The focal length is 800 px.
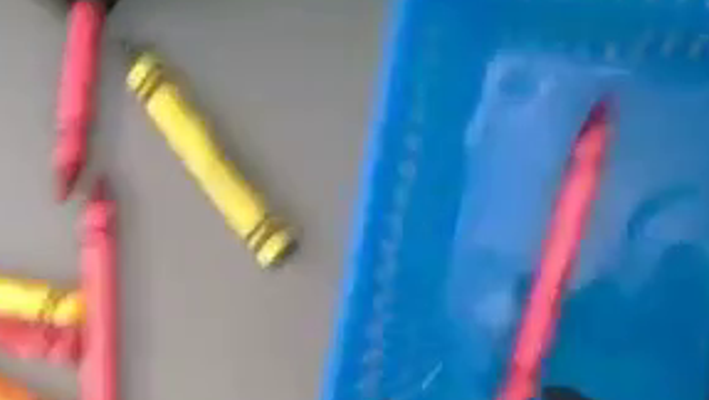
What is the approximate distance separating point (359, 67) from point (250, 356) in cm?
9.4

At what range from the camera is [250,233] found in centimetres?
24.4

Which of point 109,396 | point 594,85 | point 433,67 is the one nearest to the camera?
point 433,67

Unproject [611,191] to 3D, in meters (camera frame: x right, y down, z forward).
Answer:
(0.071, -0.002, 0.219)

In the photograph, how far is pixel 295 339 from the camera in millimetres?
242

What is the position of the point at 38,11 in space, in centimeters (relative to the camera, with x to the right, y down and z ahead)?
(-10.7, -6.3, 28.4)

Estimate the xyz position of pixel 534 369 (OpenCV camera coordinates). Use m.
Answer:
(0.049, 0.046, 0.212)

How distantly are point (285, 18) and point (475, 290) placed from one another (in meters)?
0.103

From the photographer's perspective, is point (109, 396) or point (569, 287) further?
point (109, 396)

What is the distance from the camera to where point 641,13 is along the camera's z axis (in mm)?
197

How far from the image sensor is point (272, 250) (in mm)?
241

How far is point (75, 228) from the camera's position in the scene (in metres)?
0.269

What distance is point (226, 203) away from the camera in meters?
0.247

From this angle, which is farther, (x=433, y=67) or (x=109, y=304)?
(x=109, y=304)

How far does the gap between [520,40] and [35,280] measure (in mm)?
174

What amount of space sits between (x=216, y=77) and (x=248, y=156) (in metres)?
0.028

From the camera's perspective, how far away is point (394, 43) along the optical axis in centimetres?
18.4

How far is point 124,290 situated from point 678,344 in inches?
6.70

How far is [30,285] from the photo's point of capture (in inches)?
10.70

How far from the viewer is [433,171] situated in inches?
8.41

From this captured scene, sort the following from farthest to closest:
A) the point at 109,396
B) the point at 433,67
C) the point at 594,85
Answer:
1. the point at 109,396
2. the point at 594,85
3. the point at 433,67

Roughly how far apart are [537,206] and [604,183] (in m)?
0.019
